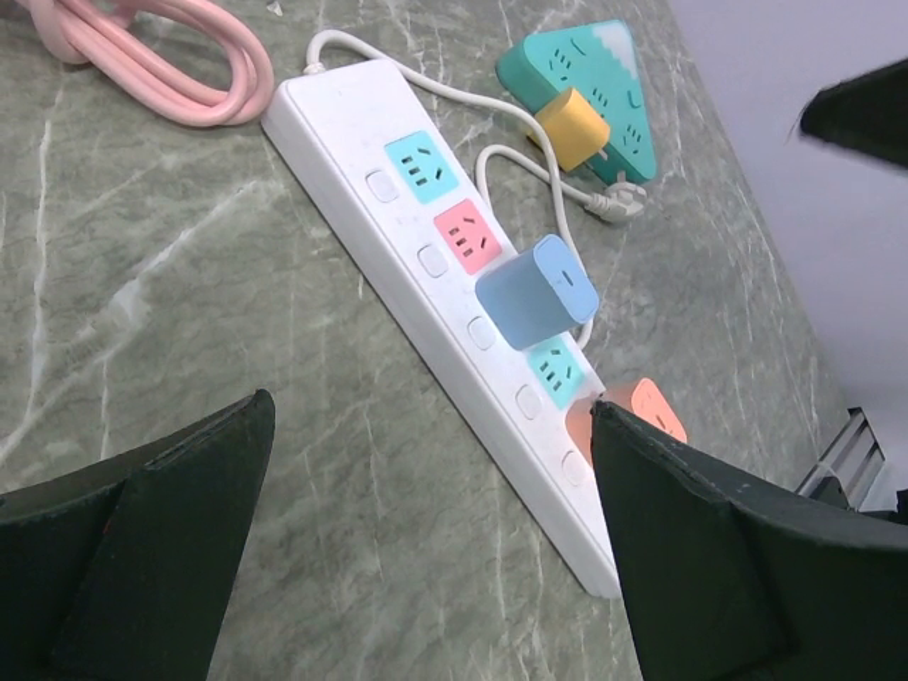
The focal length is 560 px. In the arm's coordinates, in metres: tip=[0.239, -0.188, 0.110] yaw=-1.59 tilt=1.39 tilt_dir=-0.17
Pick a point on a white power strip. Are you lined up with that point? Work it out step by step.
White power strip: at (351, 128)
Where the gripper would land if lowered vertically: (284, 473)
Gap right in the picture: about -0.006 m, ignoring height (the point only appears right of the landing spot because of the viewpoint)
Gap up in the picture: about 0.153 m
Picture right, in the arm's axes = (cos(yaw), sin(yaw)) = (cos(-1.59), sin(-1.59)) = (-0.019, -1.000)
Picture up, in the arm's axes = (-sin(yaw), cos(yaw)) = (1.000, -0.019)
Move = gap right * picture right + gap up * picture up = -0.006 * (-0.019, -1.000) + 0.153 * (1.000, -0.019) = (0.153, 0.003) m
New position = tip + move = (0.239, -0.188) + (0.153, 0.003) = (0.392, -0.185) m
Length of the move = sqrt(0.153^2 + 0.003^2) = 0.153 m
Lined up (within 0.02 m)? 0.153 >= 0.02, so no
